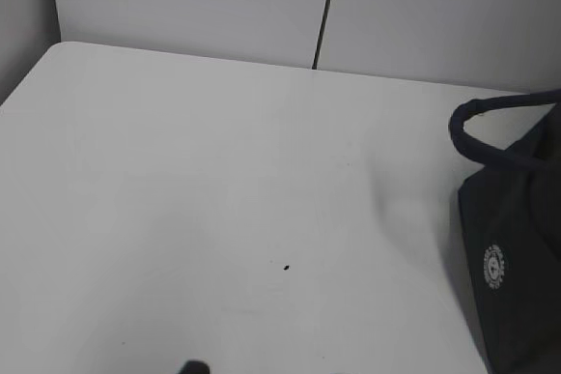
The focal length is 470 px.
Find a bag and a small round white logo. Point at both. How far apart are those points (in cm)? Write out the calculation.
Bag: at (510, 201), depth: about 37.0 cm
Small round white logo: at (493, 257), depth: about 38.1 cm
Gap in the image plane: about 4.7 cm
Depth gap = 38.1 - 37.0 = 1.1 cm
Distance = sqrt(gap in the image plane^2 + depth gap^2) = sqrt(4.7^2 + 1.1^2) = 4.8 cm
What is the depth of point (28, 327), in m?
0.360
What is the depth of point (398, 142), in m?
0.559
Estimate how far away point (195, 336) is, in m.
0.369
